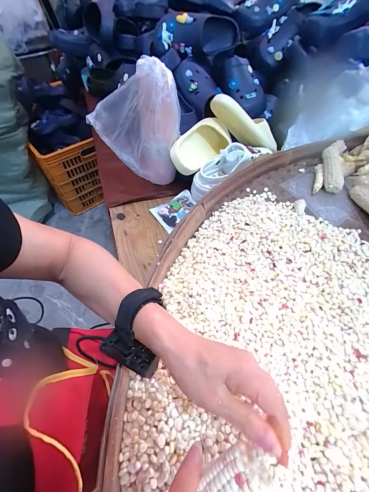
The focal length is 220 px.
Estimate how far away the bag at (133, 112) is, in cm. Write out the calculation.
Edge pixels: (96, 106), (174, 177)
True size ≈ 23.6 cm
Size in the image = √((174 − 96)² + (177 − 106)²) = 105 px
Distance = focal length × true size / size in the image = 220 × 23.6 / 105 = 49.4 cm
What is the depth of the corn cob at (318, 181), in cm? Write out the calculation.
Edge pixels: (320, 163), (316, 193)
True size ≈ 7.2 cm
Size in the image = √((320 − 316)² + (193 − 163)²) = 30 px
Distance = focal length × true size / size in the image = 220 × 7.2 / 30 = 52.8 cm
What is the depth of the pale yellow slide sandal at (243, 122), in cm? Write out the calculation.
Edge pixels: (210, 103), (277, 147)
True size ≈ 21.5 cm
Size in the image = √((277 − 210)² + (147 − 103)²) = 80 px
Distance = focal length × true size / size in the image = 220 × 21.5 / 80 = 59.1 cm
